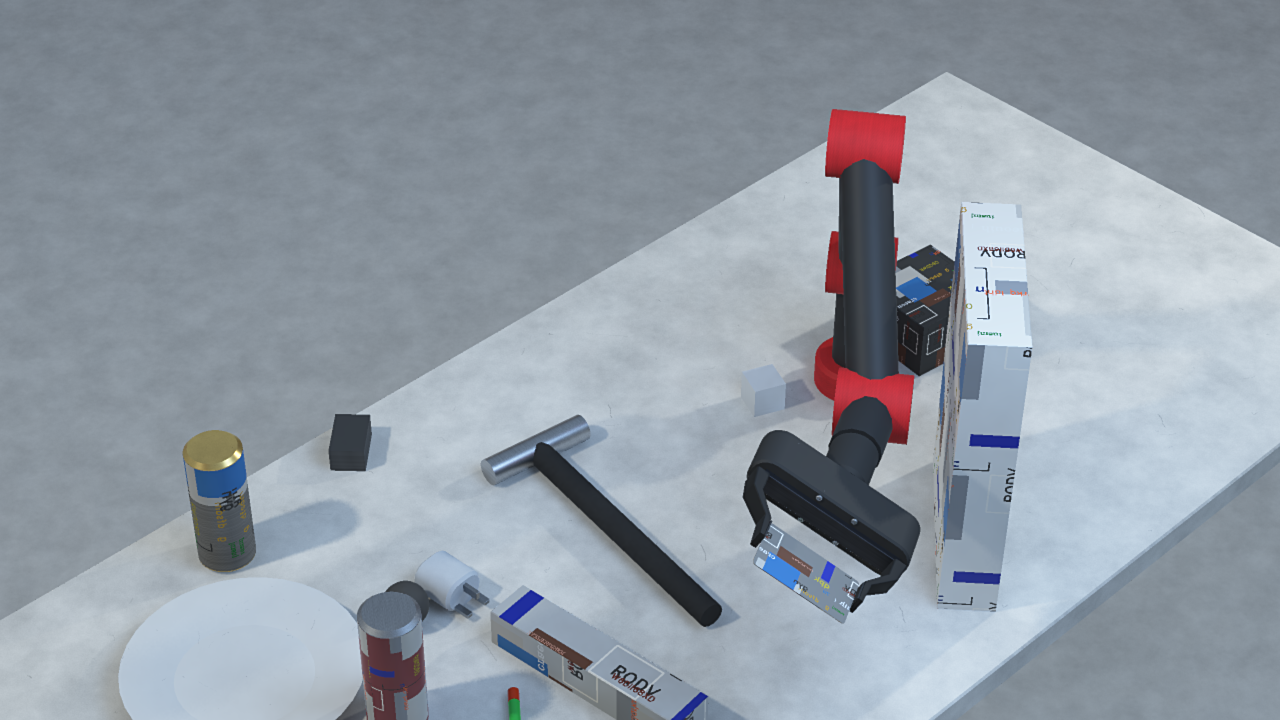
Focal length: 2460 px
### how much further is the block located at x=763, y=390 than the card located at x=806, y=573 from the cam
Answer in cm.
49 centimetres

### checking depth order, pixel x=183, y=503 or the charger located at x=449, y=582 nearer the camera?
the charger located at x=449, y=582

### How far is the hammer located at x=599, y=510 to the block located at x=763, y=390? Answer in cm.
23 centimetres

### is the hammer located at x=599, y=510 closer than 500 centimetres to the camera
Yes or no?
yes

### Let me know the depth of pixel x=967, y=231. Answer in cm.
214 centimetres

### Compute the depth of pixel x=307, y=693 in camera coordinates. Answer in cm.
214 centimetres

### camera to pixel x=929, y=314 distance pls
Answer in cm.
245 centimetres

